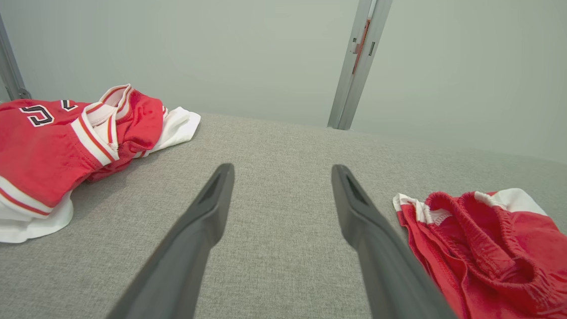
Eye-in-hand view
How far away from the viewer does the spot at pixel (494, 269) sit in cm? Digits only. 19.2
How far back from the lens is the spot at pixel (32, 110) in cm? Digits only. 26.1
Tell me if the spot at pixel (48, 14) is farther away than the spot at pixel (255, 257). Yes.
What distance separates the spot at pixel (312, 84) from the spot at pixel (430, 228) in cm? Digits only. 54.3
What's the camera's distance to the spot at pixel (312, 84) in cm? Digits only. 70.4
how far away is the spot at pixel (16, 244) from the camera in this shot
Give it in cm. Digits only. 18.6
